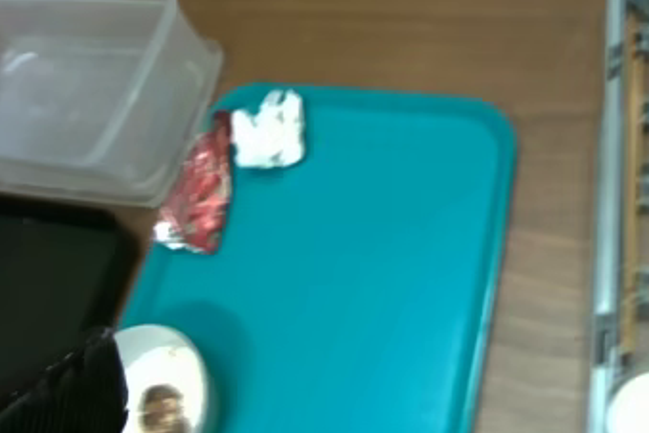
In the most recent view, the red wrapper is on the left.
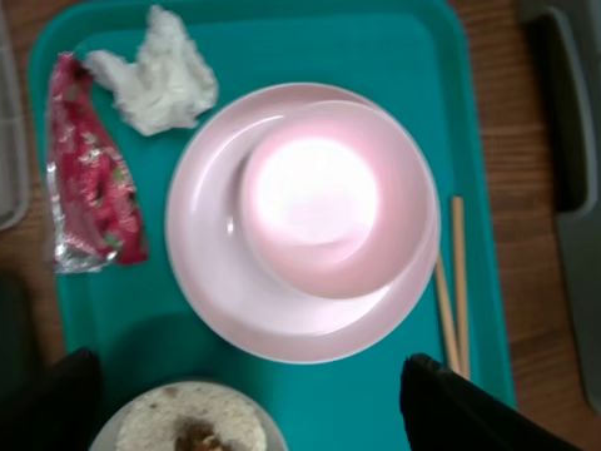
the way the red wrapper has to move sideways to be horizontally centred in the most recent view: right.
